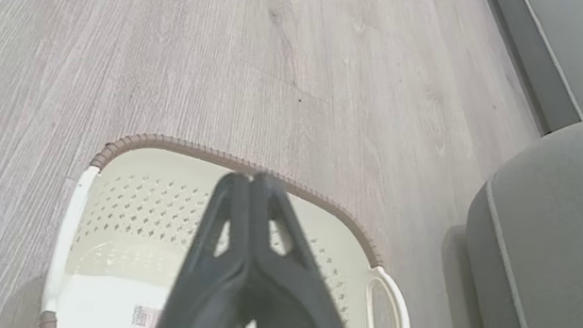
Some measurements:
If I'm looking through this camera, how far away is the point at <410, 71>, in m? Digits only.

1.137

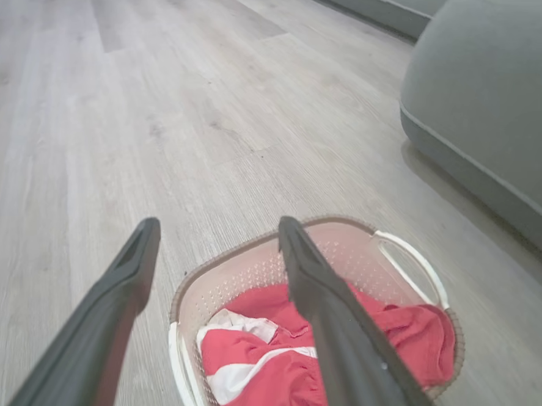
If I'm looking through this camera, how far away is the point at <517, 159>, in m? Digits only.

0.494

